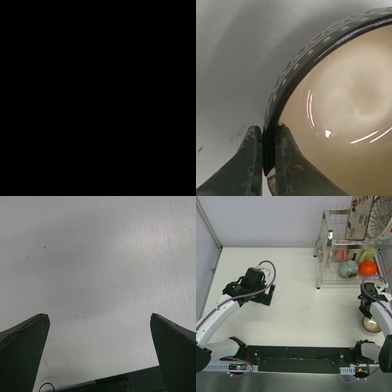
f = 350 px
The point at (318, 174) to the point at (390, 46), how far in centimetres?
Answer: approx 9.7cm
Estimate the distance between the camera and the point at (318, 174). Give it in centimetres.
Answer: Looks like 9.4cm.
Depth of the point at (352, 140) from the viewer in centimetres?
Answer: Somewhere near 18.6cm.
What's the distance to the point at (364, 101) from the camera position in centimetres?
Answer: It's 18.2cm away.
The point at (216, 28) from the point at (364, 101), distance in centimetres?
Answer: Best guess: 8.8cm.
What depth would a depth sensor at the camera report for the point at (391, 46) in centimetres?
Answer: The camera is 16.9cm from the point at (391, 46).
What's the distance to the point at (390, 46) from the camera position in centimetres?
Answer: It's roughly 17.0cm from the lens.
